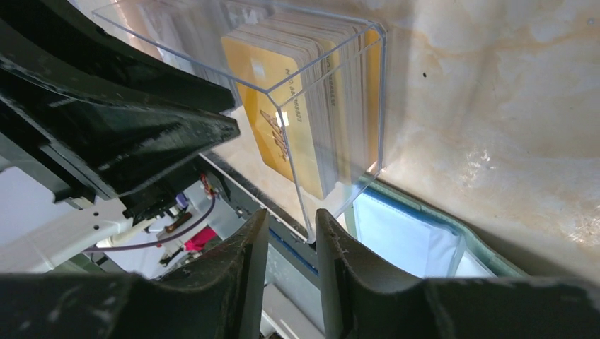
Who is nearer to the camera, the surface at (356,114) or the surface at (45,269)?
The surface at (356,114) is closer to the camera.
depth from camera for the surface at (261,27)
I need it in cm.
Estimated at 14.9 cm.
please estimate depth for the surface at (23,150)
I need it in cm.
Around 14.3 cm.
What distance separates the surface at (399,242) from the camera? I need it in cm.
It's about 20.3 cm away.
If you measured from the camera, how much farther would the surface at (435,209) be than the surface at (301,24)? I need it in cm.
Around 2.8 cm deeper.
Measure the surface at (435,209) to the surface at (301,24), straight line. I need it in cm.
12.0 cm
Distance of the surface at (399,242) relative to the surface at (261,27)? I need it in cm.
Just about 15.5 cm.
